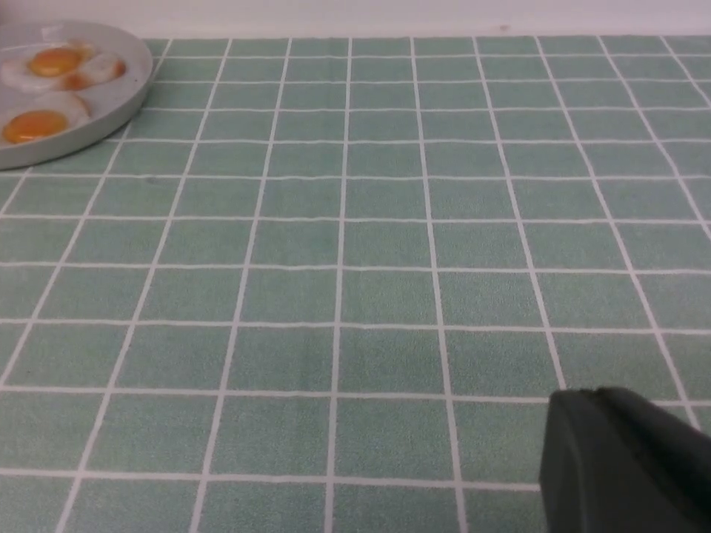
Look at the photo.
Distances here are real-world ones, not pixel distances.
> Please compute the straight-line distance between point (592, 466) and point (652, 172). A rough figure will do. Tell me briefly.
0.36 meters or so.
> What margin of depth does point (652, 172) have over point (592, 466)? A rough figure will do. Answer in a sentence.
I'd say 0.32 meters.
> Point (317, 134) from point (218, 149), distance? A rough figure will do. Tell me briefly.
About 0.06 meters apart.
> Compared with point (606, 483), is point (663, 212) closer to the camera? Write 1 for yes and 0 for no.
0
> How far are point (606, 483) and point (663, 212) from each other? A rough figure will do. Tell me briefly.
Looks like 0.33 meters.
> Now determine: point (57, 494) or point (218, 149), which is farther from the camera? Answer in a sentence.
Point (218, 149) sits farther back.
> Estimate depth: point (317, 134). A rough figure will do. Answer in a sentence.
I'd say 0.44 meters.
